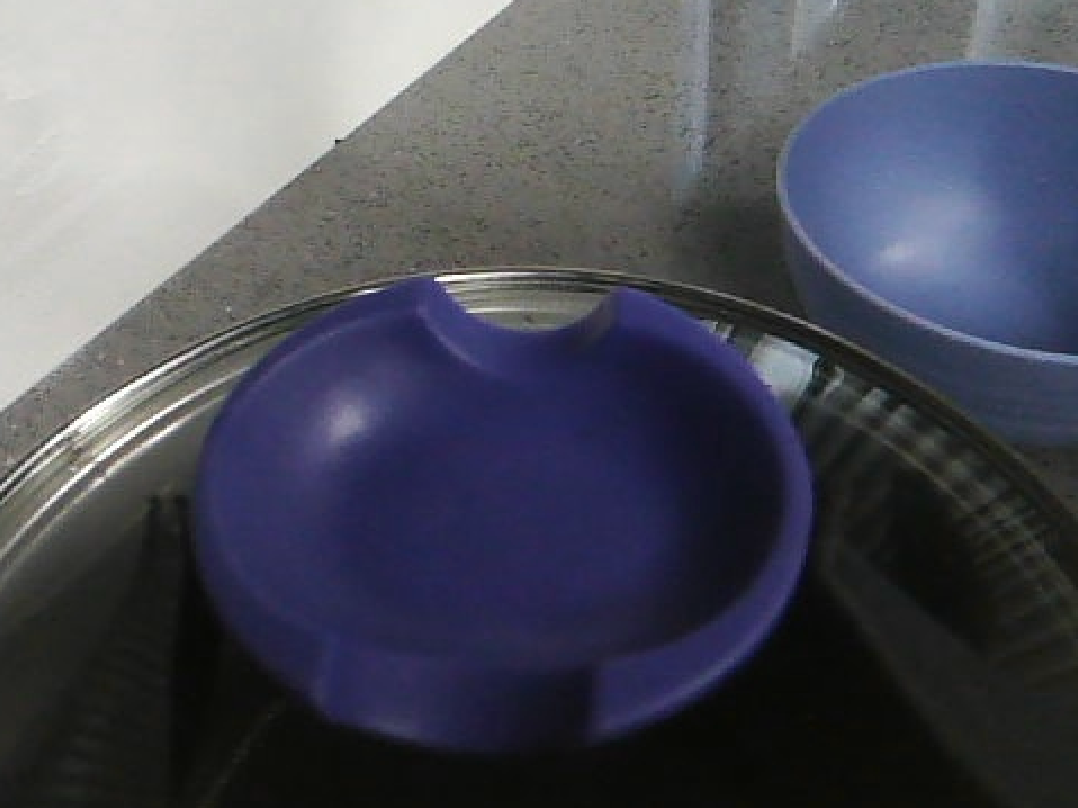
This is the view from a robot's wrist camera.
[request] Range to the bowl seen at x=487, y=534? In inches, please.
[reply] Roughly 4.0 in.
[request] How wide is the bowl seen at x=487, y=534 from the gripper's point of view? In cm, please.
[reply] Roughly 5.3 cm.
